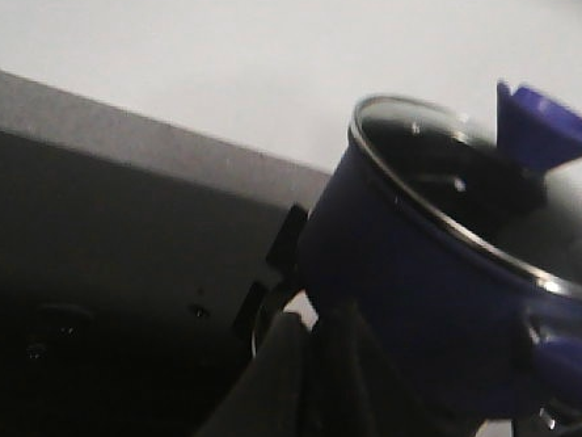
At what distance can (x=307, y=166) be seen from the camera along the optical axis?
58.8 cm

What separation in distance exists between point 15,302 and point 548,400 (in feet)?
0.862

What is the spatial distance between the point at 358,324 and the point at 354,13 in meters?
0.452

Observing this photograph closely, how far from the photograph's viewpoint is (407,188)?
0.267 metres

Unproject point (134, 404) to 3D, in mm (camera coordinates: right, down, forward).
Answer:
(-74, 88, 321)

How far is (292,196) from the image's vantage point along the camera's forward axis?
0.534 meters

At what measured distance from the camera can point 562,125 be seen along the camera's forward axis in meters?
0.295

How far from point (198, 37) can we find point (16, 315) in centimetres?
26.9

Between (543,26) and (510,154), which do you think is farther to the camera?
(543,26)

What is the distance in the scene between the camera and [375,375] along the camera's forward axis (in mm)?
90

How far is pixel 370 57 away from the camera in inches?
21.33

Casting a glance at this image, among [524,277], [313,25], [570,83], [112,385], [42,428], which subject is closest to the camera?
[524,277]

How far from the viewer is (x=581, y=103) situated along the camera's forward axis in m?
0.599

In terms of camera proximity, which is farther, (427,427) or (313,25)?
(313,25)

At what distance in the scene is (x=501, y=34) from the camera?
1.789ft

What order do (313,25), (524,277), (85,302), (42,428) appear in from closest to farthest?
(524,277) → (42,428) → (85,302) → (313,25)

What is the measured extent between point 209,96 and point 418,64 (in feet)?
0.603

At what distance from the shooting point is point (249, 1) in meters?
0.501

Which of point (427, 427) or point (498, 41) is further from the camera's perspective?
point (498, 41)

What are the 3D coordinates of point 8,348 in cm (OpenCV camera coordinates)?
(-13.4, 6.1, 32.1)

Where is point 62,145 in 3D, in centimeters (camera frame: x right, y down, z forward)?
(-16.2, -5.2, 46.5)

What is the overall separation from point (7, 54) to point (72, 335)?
270 millimetres

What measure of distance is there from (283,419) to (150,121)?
488 mm
